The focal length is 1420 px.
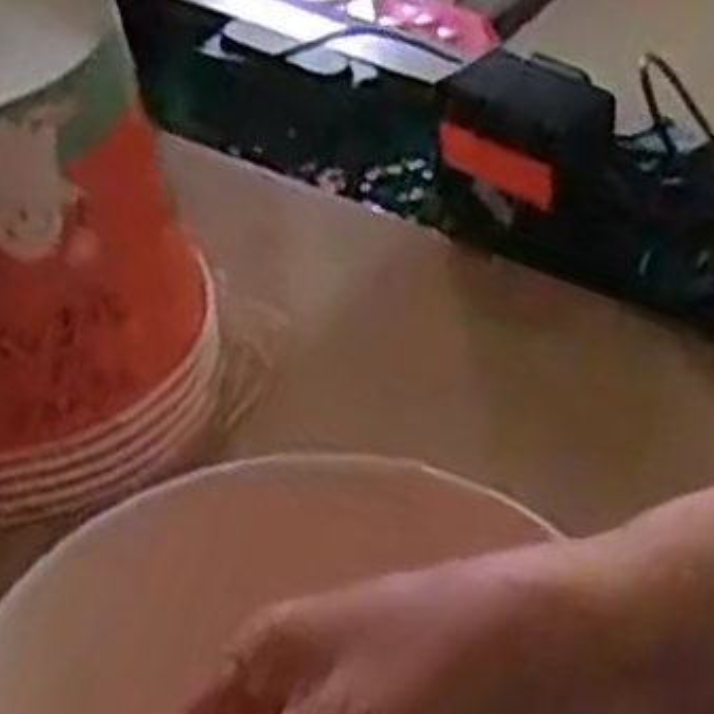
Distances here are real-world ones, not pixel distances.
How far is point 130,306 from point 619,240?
230 millimetres

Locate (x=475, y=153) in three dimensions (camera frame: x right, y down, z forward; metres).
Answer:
(0.057, -0.097, 0.673)

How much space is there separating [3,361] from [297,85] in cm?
31.8

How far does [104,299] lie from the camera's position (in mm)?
520

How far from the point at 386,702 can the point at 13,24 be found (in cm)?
34.5

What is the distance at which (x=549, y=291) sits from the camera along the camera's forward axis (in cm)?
66.2

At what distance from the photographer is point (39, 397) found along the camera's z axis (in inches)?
20.95

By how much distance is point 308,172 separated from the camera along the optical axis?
73.4cm

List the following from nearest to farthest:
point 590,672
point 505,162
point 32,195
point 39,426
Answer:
1. point 590,672
2. point 32,195
3. point 39,426
4. point 505,162

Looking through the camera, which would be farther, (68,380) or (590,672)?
(68,380)

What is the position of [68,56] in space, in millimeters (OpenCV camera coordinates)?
(-102, -107, 520)

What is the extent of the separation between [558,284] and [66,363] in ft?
0.791

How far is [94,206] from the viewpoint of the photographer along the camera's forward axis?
505mm

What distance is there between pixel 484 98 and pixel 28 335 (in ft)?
0.838

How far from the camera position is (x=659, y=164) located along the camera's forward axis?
0.635 metres

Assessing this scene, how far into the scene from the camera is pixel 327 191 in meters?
0.727

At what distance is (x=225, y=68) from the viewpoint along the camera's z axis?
79.5cm

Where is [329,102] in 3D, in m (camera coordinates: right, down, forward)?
(-0.014, -0.138, 0.782)

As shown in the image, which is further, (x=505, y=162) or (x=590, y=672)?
(x=505, y=162)

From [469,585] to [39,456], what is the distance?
0.306m

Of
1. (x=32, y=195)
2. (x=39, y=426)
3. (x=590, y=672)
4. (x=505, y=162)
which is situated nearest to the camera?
(x=590, y=672)

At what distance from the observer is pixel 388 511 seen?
2.056ft
